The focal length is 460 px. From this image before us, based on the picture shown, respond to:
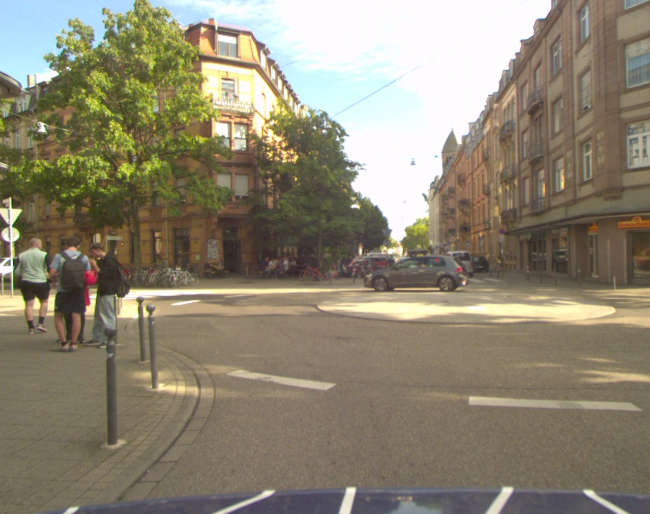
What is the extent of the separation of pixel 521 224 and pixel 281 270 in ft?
63.4

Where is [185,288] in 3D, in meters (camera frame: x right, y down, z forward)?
(-7.23, 1.68, 24.72)

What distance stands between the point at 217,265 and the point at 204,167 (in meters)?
7.07

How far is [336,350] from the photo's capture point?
778 centimetres

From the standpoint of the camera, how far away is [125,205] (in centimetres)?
3115

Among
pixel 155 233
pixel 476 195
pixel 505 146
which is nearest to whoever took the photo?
pixel 155 233

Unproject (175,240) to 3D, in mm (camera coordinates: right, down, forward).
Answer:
(-11087, -1228, 35387)

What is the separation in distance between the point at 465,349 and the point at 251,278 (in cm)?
2574

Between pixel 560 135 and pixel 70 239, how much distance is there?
133ft

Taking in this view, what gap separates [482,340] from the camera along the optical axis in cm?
805

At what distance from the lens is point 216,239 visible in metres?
33.7

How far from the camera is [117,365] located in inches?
284

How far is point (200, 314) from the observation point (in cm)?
1339

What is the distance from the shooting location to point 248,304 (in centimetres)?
1553

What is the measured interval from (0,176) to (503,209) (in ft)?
124

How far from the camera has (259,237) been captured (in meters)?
33.8

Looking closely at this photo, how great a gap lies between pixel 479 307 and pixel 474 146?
47985mm

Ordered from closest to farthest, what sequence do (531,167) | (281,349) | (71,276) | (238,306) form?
(71,276) < (281,349) < (238,306) < (531,167)

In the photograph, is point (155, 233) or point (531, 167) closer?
point (531, 167)

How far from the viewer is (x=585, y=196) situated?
23061 millimetres

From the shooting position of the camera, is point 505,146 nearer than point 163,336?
No

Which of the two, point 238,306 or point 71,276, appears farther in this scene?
point 238,306

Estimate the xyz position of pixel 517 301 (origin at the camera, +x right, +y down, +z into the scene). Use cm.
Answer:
(576, 131, 1346)
